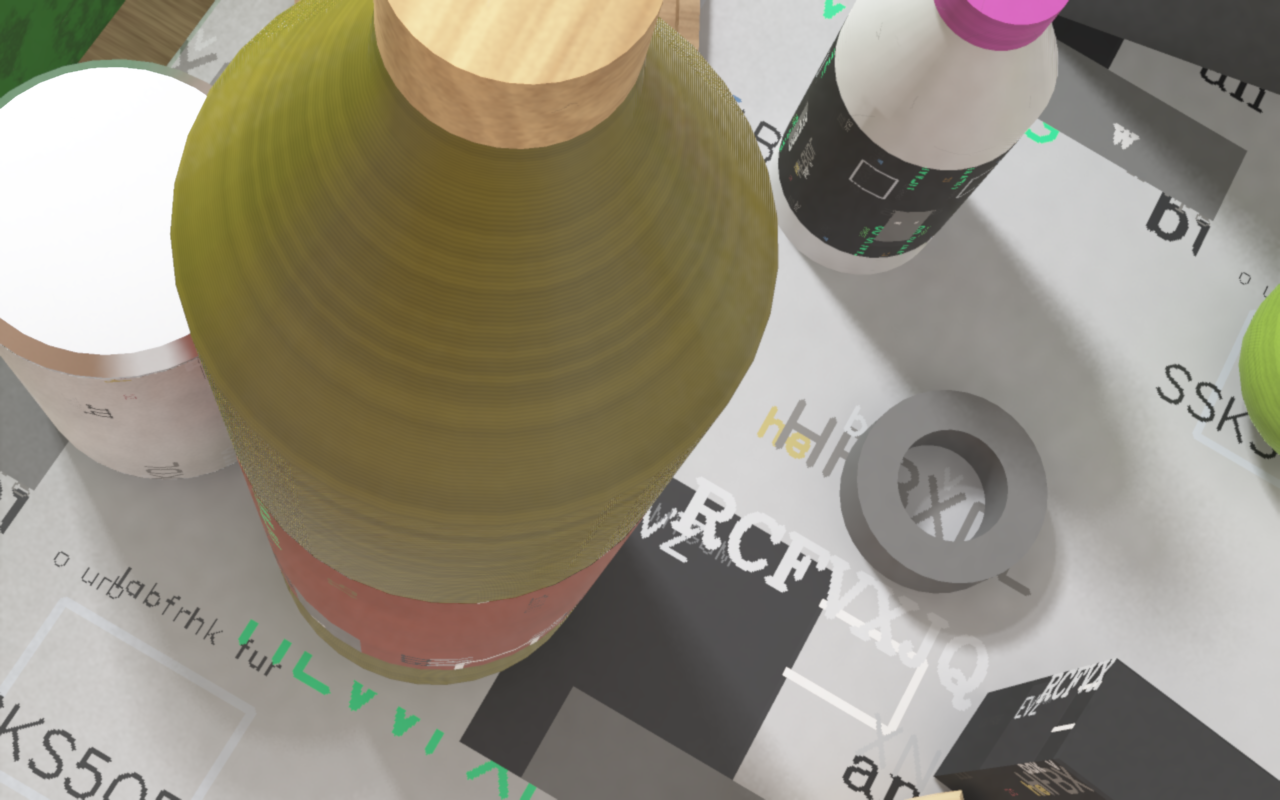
Let me know the depth of the surface at (882, 503).
[1] 0.467 metres
[2] 0.227 metres
Answer:
1
Let me know the depth of the bottle at (466, 303).
[1] 0.486 metres
[2] 0.314 metres
[3] 0.202 metres
[4] 0.752 metres
Answer:
3
Let me know the depth of the can at (104, 266).
[1] 0.360 metres
[2] 0.566 metres
Answer:
1
